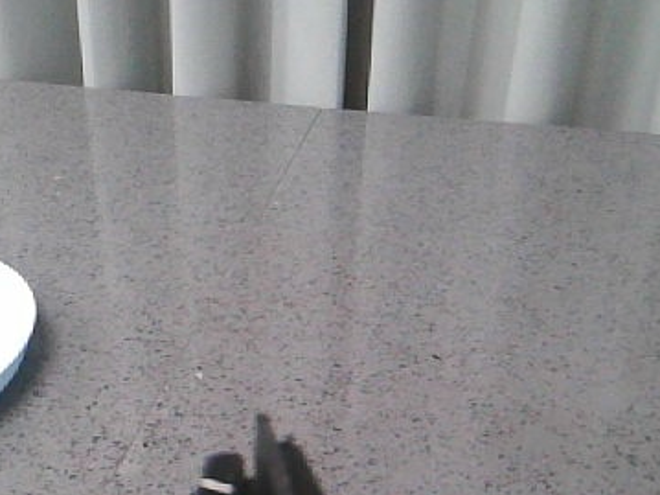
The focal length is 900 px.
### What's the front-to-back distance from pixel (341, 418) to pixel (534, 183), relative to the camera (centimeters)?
Around 25.1 centimetres.

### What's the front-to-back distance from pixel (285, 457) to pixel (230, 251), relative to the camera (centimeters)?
Around 43.8 centimetres.

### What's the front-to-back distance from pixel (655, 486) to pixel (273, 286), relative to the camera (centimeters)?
Around 12.9 centimetres.

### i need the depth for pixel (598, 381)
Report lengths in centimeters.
Around 44.6 centimetres.

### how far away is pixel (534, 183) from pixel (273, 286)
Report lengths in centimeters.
Around 23.9 centimetres.

